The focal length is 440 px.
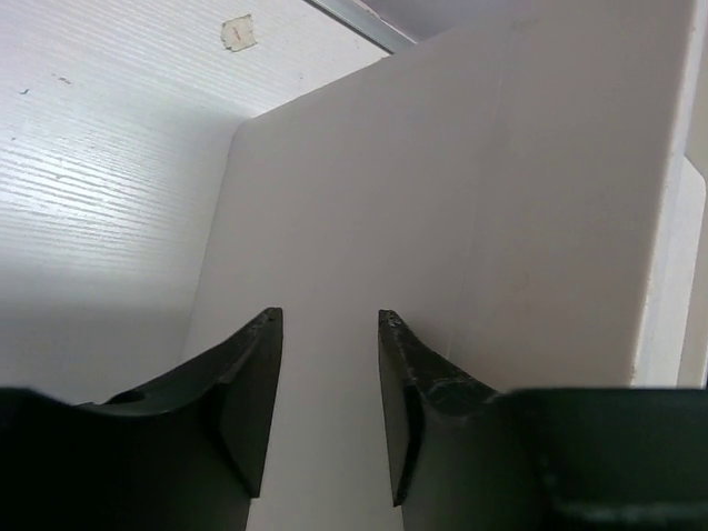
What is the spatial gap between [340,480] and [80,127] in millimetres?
254

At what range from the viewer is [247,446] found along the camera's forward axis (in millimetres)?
96

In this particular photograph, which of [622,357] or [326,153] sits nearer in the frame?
[622,357]

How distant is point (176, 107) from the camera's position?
0.970ft

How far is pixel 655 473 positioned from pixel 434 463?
0.03m

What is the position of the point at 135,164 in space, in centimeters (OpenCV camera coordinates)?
(-14.4, -6.6, 28.3)

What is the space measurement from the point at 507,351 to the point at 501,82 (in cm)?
8.0

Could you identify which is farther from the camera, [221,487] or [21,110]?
[21,110]

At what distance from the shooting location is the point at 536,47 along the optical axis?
0.412 feet

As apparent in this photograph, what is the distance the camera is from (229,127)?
319 millimetres

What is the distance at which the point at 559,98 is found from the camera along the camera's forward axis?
118 mm

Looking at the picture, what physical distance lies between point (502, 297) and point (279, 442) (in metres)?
0.12

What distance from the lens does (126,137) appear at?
0.912ft

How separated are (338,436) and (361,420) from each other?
0.01 metres

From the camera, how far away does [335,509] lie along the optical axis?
15.5cm

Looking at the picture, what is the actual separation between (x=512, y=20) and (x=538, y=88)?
0.03 m

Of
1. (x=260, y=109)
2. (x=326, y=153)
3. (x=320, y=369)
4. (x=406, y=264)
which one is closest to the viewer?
(x=406, y=264)

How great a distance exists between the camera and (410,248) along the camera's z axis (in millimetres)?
150

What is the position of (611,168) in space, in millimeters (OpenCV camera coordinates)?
(62, -23, 105)

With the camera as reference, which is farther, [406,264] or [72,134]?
[72,134]

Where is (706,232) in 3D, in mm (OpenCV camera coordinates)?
(181, -17, 225)

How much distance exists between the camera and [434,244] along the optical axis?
0.466 feet

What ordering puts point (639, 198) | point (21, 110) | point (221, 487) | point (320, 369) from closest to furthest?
point (221, 487), point (639, 198), point (320, 369), point (21, 110)
